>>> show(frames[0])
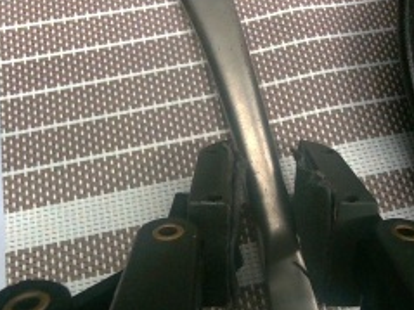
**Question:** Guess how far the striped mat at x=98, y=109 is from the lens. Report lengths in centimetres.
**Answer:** 12.1

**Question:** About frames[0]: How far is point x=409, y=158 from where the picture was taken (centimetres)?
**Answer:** 11.1

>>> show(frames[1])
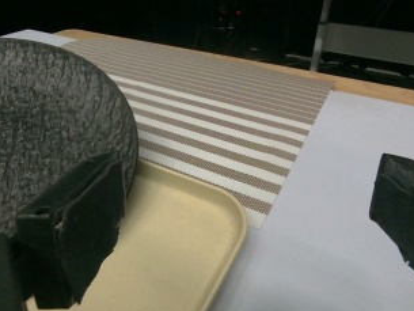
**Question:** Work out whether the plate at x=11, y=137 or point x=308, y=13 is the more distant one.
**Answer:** point x=308, y=13

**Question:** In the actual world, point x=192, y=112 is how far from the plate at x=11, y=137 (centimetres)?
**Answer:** 17.0

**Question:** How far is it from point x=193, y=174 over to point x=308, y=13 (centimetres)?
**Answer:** 159.2

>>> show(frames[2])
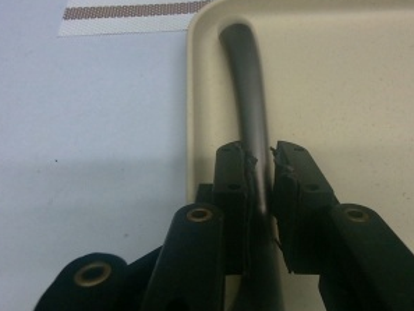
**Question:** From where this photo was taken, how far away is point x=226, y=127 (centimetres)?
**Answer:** 13.0

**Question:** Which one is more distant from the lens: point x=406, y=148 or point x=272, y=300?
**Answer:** point x=406, y=148

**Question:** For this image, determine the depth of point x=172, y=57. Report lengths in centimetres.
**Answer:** 16.5

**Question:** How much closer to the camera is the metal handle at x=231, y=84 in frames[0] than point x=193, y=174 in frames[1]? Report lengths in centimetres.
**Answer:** 14.2

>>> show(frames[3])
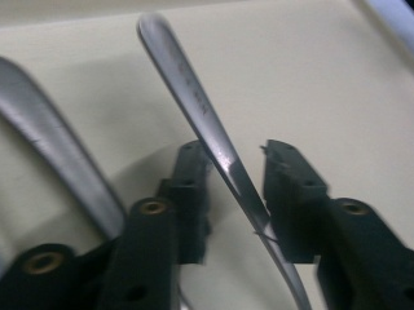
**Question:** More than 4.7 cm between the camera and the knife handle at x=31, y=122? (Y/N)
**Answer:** Y.

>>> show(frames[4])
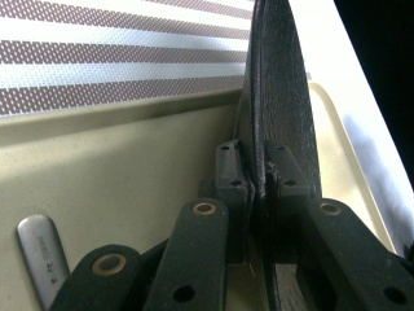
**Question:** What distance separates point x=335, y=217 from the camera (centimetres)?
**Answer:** 6.9

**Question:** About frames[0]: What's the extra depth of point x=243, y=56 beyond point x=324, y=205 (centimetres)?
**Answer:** 3.6

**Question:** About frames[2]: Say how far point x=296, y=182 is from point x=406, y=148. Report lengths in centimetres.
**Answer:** 8.0

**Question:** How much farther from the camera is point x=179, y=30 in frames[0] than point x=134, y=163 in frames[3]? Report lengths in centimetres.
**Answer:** 2.1

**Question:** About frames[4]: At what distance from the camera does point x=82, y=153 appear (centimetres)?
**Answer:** 13.0

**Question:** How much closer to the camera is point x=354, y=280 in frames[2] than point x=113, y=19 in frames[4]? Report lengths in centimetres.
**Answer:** 11.5

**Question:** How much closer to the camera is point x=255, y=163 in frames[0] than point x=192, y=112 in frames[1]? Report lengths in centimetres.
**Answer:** 23.4

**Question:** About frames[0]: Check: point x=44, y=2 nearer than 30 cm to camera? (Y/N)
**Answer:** Y.

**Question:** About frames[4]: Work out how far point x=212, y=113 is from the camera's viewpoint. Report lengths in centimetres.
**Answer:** 19.2

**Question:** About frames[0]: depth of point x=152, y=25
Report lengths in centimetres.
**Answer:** 13.0

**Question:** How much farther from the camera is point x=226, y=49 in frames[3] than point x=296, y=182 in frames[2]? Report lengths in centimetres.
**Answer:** 8.8

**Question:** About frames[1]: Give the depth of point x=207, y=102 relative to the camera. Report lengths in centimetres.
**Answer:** 34.7

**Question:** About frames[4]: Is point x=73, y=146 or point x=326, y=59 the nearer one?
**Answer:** point x=73, y=146

